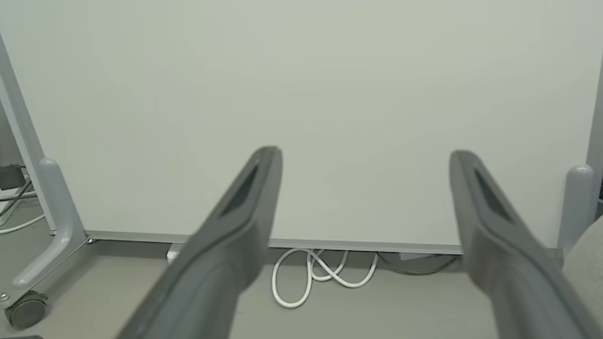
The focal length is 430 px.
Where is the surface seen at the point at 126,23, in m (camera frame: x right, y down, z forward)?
(-0.272, -0.229, 0.700)

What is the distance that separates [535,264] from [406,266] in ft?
2.535

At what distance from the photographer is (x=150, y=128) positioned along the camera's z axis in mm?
787

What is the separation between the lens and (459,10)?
0.546 meters

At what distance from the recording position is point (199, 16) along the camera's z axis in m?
0.658

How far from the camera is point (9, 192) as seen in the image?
131.0 centimetres

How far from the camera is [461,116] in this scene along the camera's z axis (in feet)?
2.024

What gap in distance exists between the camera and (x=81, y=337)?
798 mm

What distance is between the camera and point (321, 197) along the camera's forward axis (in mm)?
758

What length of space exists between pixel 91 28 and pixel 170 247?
1.574 feet

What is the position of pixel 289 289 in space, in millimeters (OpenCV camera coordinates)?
(-20, 221, 815)

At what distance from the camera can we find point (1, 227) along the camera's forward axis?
1.173m

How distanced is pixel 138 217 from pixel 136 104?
0.803 ft

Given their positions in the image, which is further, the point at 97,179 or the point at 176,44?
the point at 97,179

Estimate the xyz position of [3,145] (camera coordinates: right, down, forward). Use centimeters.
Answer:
(-111.4, -9.3, 176.8)

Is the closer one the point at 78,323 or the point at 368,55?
the point at 368,55

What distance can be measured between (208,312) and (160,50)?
0.700 metres

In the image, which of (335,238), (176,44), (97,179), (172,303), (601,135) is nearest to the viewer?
(172,303)

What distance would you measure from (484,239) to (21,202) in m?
1.441

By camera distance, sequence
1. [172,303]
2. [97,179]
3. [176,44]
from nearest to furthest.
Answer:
[172,303] → [176,44] → [97,179]

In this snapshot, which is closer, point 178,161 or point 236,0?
point 236,0

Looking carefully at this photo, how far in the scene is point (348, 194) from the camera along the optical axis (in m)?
0.739

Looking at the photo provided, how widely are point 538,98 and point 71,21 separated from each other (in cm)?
74.1
